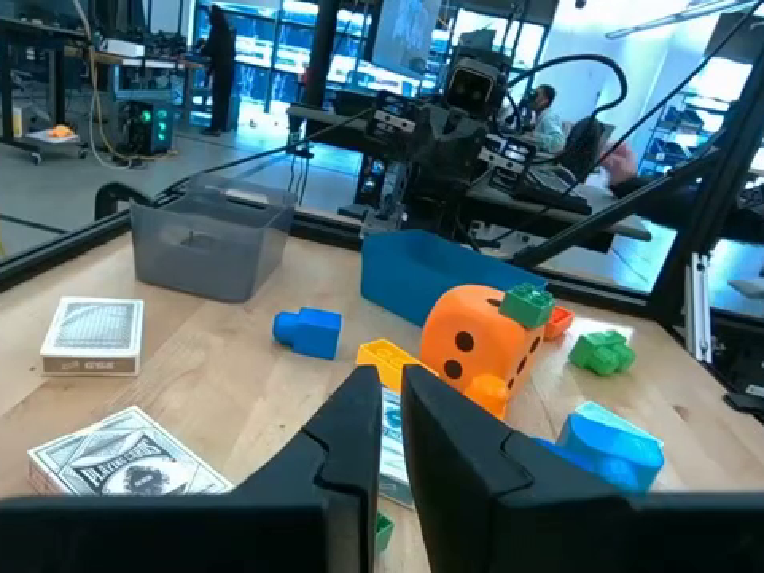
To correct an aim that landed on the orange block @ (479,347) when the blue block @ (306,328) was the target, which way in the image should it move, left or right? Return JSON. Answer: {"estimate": "left"}
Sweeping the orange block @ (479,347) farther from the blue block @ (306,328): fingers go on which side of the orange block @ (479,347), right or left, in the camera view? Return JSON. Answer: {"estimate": "left"}
